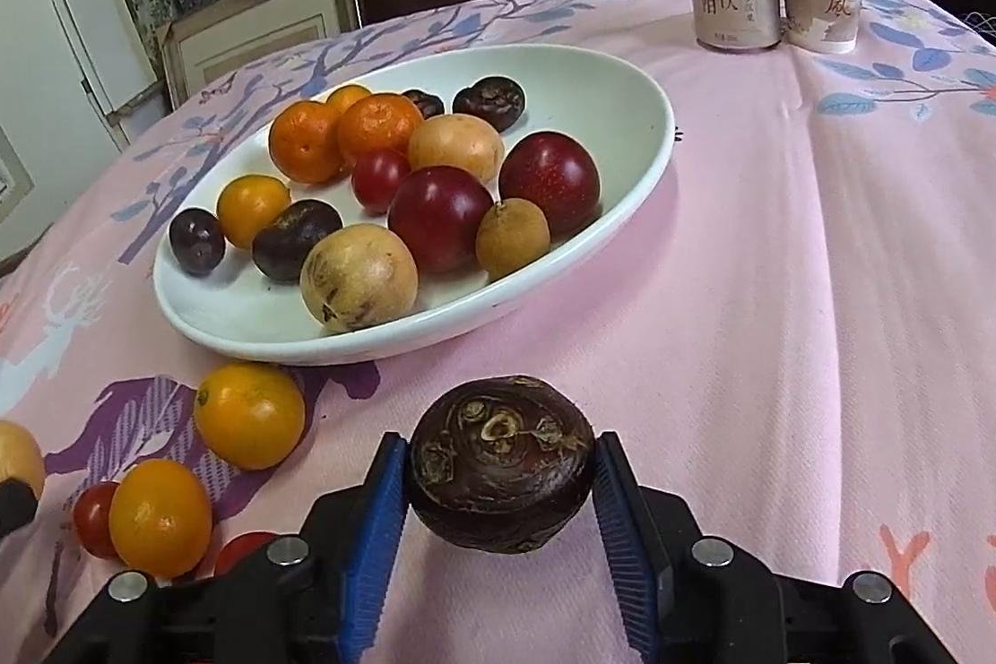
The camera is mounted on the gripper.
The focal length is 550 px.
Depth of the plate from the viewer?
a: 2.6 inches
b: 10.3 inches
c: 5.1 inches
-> b: 10.3 inches
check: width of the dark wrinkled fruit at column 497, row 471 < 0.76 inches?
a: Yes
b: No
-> b: No
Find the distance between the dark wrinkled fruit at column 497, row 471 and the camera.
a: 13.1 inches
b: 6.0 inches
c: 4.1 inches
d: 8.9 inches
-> c: 4.1 inches
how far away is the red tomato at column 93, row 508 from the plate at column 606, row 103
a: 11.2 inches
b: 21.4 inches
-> a: 11.2 inches
